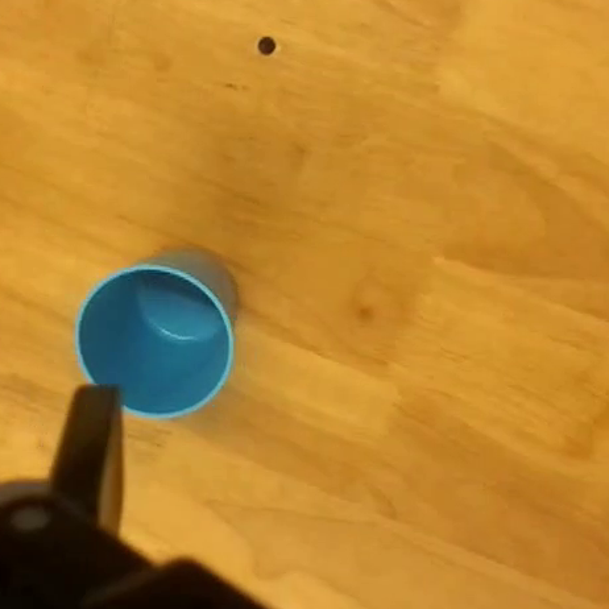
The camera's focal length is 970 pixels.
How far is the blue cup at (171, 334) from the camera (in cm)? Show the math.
Physical size ~ 8.8 cm
Edges: (75, 334), (232, 334)
Size in pixels = 232 - 75 = 157 px
Depth = focal length * physical size / size in pixels = 970 * 8.8 / 157 = 54.4 cm
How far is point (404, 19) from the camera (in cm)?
48.2
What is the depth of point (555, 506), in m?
0.54
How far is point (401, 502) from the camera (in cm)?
55.5
